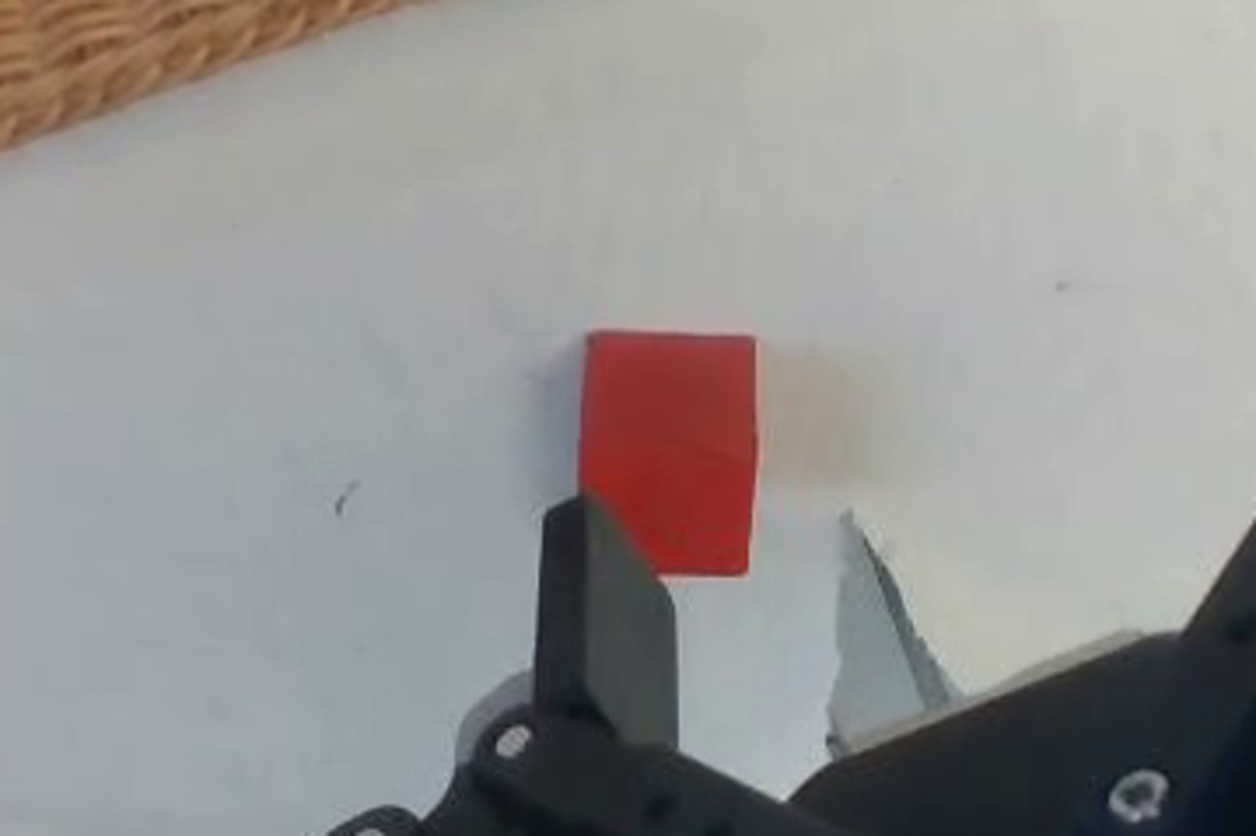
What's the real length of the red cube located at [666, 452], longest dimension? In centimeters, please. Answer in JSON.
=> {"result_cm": 6.7}
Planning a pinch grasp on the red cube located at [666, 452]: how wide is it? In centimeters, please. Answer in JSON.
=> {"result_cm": 4.7}
